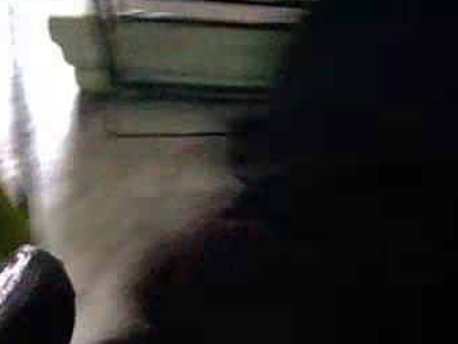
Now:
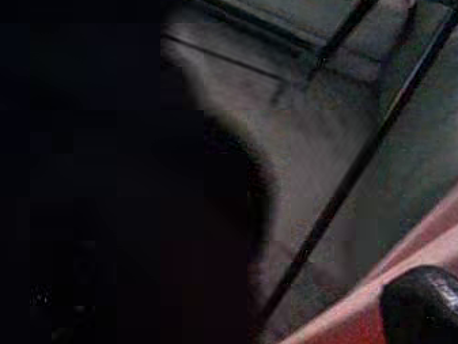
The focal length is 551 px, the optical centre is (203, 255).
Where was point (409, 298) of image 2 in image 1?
on the gripper
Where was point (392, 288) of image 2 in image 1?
on the gripper
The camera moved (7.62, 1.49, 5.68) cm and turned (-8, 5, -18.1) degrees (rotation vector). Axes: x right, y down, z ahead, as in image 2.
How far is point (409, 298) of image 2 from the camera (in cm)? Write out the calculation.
Match in image 1: it moves with the camera, so can't triangulate
Depth ~ 9.0 cm
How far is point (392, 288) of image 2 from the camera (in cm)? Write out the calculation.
Match in image 1: it moves with the camera, so can't triangulate
Depth ~ 9.7 cm
